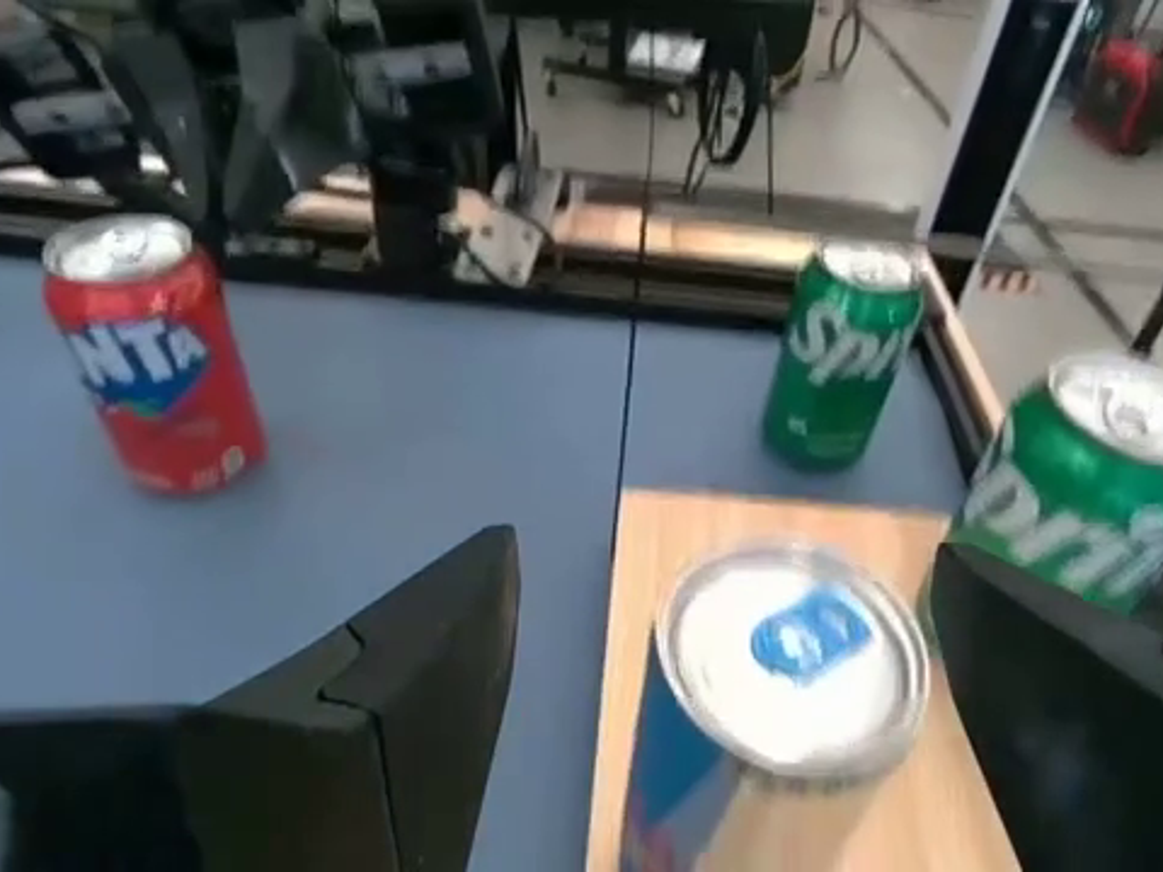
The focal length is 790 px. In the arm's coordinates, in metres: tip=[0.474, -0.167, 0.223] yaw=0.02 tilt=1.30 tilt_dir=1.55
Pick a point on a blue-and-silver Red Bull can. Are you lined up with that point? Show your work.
Blue-and-silver Red Bull can: at (783, 698)
Going straight down, the gripper lands at: (698, 749)
Gap right in the image ≈ 0.015 m
Gap up in the image ≈ 0.008 m
Image right, in the arm's axes = (cos(yaw), sin(yaw)) = (cos(0.02), sin(0.02)) = (1.000, 0.020)
Image up, in the arm's axes = (-sin(yaw), cos(yaw)) = (-0.020, 1.000)
Move = gap right * image right + gap up * image up = 0.015 * (1.000, 0.020) + 0.008 * (-0.020, 1.000) = (0.015, 0.008) m
Goal = tip + move = (0.474, -0.167) + (0.015, 0.008) = (0.489, -0.159) m
Distance to move = sqrt(0.015^2 + 0.008^2) = 0.017 m
Lined up (within 0.02 m)? 0.017 < 0.02, so yes
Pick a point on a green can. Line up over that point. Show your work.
Green can: at (858, 303)
Going straight down, the gripper lands at: (698, 749)
Gap right in the image ≈ 0.092 m
Gap up in the image ≈ 0.265 m
Image right, in the arm's axes = (cos(yaw), sin(yaw)) = (cos(0.02), sin(0.02)) = (1.000, 0.020)
Image up, in the arm's axes = (-sin(yaw), cos(yaw)) = (-0.020, 1.000)
Move = gap right * image right + gap up * image up = 0.092 * (1.000, 0.020) + 0.265 * (-0.020, 1.000) = (0.087, 0.267) m
Goal = tip + move = (0.474, -0.167) + (0.087, 0.267) = (0.561, 0.100) m
Distance to move = sqrt(0.087^2 + 0.267^2) = 0.281 m
Lined up before the move (within 0.02 m)? 0.281 >= 0.02, so no
